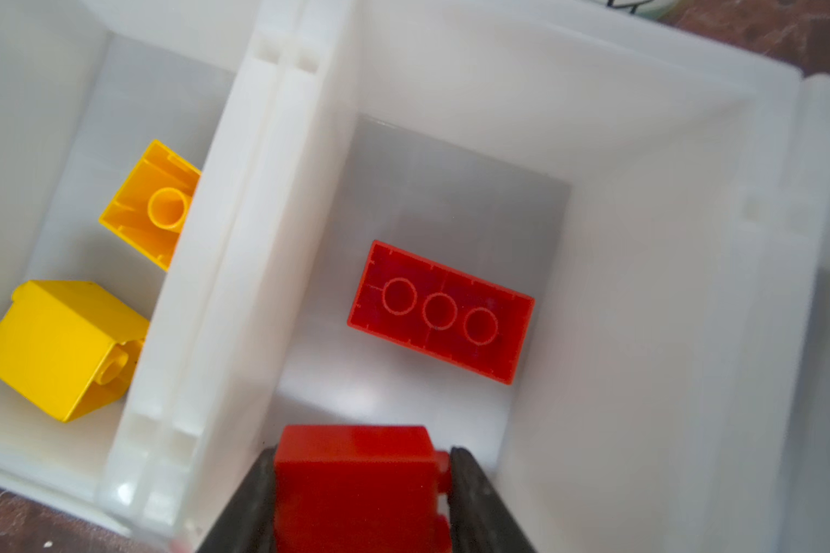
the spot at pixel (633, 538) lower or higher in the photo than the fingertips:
lower
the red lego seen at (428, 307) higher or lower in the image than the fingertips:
higher
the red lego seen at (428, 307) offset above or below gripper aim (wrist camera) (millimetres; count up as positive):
+8
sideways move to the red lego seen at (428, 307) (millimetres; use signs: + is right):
+25
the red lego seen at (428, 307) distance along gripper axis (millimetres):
54
